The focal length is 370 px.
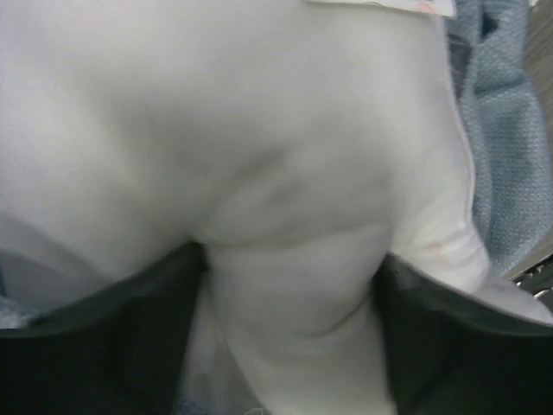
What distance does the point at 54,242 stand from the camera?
121 mm

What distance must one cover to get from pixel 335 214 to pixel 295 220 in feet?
0.043

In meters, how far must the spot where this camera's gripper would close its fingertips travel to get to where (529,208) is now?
0.151

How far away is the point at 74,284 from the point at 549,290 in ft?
1.014

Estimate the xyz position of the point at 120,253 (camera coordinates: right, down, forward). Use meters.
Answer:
(-0.052, 0.016, 0.127)

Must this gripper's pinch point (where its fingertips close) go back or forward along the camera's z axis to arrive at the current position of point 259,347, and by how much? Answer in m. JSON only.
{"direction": "back", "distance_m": 0.021}

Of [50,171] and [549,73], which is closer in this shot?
[50,171]

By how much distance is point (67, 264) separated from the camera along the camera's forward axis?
12.3 cm

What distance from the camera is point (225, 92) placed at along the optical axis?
4.58 inches

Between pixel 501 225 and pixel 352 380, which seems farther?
pixel 501 225

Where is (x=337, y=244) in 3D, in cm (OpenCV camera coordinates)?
(2.0, 1.2, 12.3)

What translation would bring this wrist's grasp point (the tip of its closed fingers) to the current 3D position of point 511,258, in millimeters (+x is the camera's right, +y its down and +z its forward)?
(135, 11, 63)

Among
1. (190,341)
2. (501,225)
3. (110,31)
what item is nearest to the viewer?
(110,31)

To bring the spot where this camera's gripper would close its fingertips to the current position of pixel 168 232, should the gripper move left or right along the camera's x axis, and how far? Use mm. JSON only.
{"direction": "left", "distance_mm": 40}

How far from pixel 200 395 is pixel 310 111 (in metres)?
0.106

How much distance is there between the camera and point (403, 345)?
105mm

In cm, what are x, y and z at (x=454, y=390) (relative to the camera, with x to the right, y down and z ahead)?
(3.6, 3.6, 7.2)

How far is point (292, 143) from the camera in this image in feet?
0.390

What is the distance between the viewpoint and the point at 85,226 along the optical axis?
0.122m

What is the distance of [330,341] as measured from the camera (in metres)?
0.125

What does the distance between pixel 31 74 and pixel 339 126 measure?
96 mm

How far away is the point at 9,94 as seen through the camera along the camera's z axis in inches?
4.60

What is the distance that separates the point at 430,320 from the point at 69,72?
0.406ft

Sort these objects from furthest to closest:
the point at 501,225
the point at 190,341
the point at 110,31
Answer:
the point at 501,225 → the point at 190,341 → the point at 110,31

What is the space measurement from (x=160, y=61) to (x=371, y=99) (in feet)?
0.219

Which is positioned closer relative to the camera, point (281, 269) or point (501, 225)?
point (281, 269)

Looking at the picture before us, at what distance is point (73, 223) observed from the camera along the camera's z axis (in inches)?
4.75
